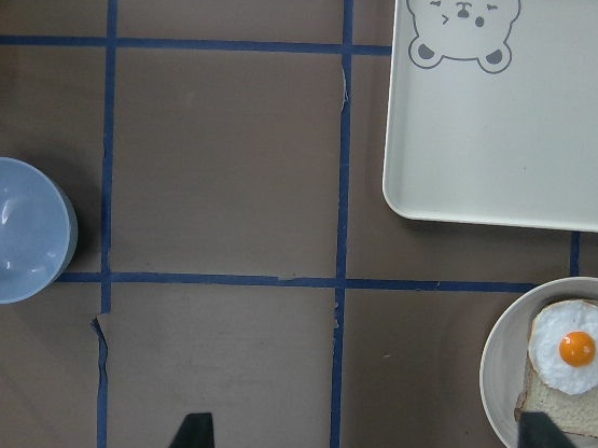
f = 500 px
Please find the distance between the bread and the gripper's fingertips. Approx. 43.9cm.
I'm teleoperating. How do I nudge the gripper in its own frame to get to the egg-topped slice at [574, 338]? 23.2cm to the right, 6.6cm down and 31.7cm forward.
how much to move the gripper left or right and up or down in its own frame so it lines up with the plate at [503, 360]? 17.1cm to the right and 9.4cm down.
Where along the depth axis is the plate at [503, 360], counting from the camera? Approx. 50.6cm.
